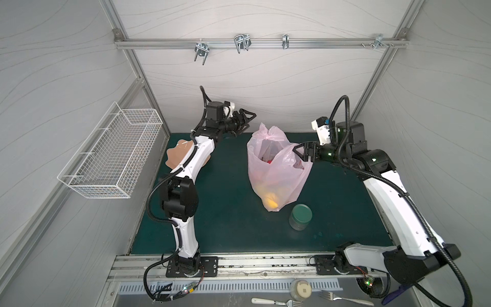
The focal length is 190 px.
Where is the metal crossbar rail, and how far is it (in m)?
(352, 42), 0.815 m
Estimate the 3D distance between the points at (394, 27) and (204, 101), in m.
0.887
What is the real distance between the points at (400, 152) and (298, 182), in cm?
49.9
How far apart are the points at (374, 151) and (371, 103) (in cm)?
70.4
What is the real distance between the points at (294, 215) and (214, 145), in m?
0.442
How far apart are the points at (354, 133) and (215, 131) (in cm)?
42.9
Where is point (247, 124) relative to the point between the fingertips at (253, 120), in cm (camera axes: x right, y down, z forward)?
-2.5, 1.5, 2.5
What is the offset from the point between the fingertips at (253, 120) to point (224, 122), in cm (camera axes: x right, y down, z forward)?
-11.3, 2.4, -10.0
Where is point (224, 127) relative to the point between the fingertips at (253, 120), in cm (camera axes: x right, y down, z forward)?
-11.4, 4.3, -10.4
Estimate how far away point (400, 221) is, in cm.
41.9
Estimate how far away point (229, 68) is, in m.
0.938
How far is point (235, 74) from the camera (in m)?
0.956
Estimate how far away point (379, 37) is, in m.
0.785
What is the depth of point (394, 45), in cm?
80.7
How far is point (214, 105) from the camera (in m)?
0.678
